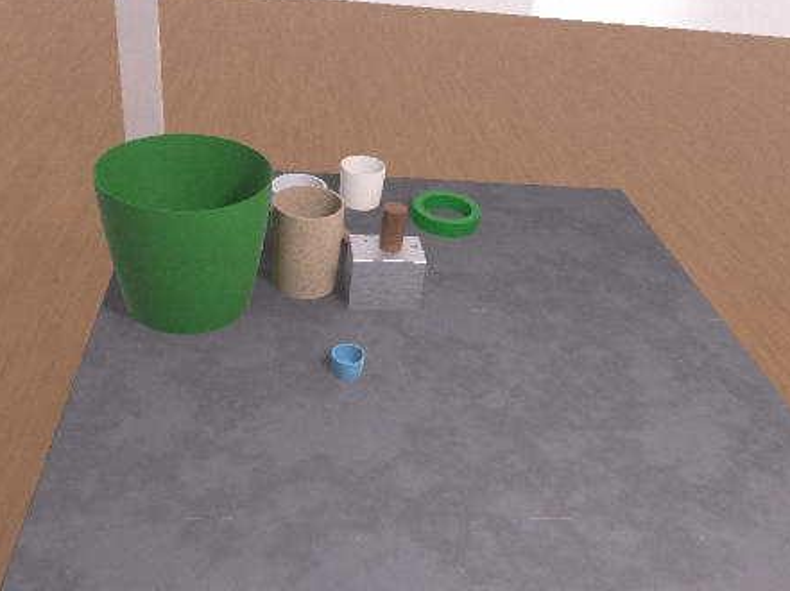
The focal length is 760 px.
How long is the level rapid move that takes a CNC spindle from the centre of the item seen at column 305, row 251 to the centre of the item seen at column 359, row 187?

roughly 24.7 centimetres

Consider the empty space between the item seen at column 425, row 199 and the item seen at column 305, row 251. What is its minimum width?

roughly 18.9 centimetres

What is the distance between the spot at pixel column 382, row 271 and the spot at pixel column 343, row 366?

roughly 14.9 centimetres

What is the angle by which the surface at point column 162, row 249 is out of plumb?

roughly 6 deg

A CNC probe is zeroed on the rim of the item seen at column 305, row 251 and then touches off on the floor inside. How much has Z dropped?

roughly 11.2 centimetres

